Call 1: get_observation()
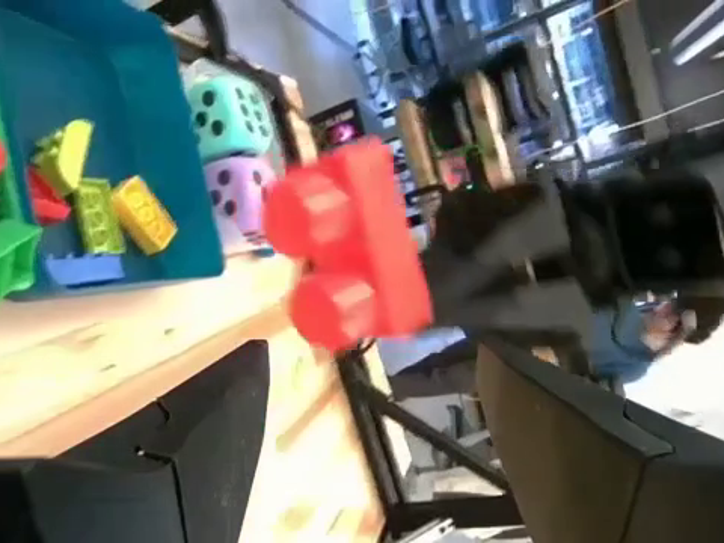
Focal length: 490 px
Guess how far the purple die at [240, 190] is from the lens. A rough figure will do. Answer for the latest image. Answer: About 50 centimetres.
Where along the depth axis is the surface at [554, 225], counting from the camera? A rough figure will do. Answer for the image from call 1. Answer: About 20 centimetres.
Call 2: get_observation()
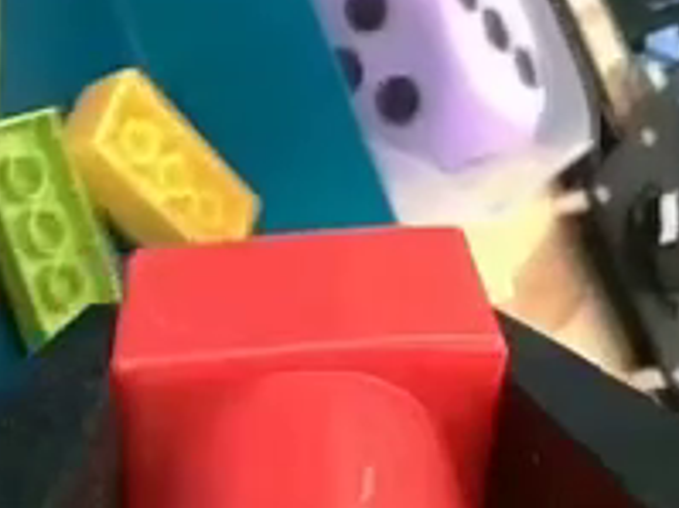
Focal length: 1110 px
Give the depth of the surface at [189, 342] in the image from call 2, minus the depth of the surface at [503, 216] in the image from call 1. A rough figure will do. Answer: -11 centimetres.
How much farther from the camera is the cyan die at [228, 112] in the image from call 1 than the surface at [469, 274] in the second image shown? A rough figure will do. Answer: 41 centimetres.
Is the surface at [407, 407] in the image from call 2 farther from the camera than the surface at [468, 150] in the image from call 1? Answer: No.
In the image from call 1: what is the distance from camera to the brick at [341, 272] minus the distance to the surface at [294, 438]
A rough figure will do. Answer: About -45 centimetres.
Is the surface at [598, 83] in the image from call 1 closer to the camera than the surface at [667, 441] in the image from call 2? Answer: No.
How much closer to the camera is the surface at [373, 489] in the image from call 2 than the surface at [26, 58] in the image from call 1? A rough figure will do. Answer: 31 centimetres.
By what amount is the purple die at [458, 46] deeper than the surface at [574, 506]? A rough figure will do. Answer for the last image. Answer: About 29 centimetres.
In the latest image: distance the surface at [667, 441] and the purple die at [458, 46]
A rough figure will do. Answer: About 30 centimetres.
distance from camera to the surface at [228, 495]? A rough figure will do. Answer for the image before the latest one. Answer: About 8 centimetres.
